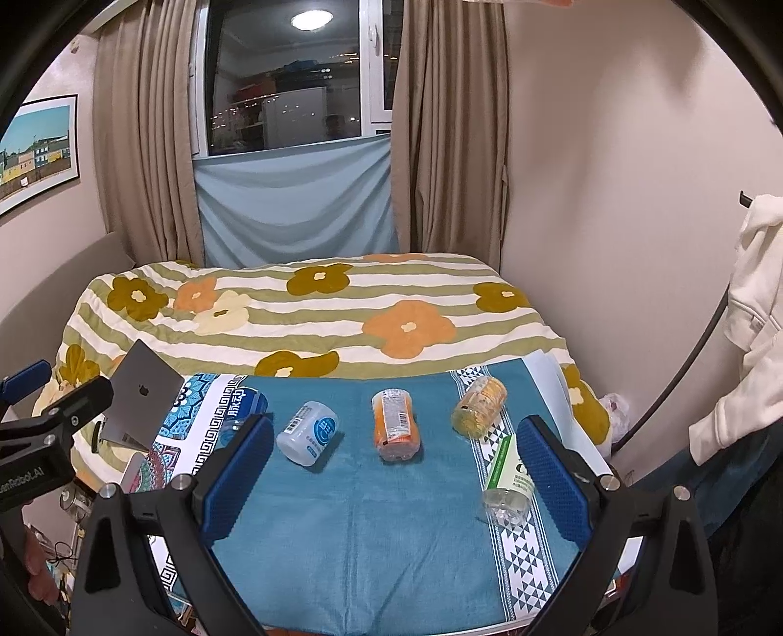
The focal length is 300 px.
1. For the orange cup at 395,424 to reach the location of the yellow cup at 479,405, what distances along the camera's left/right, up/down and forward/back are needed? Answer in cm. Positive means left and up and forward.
(-11.3, 1.7, 2.1)
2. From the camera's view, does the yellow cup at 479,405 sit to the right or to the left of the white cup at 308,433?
right
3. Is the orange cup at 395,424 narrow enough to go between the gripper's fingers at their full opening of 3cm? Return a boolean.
false
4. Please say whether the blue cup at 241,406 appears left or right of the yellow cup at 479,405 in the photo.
left
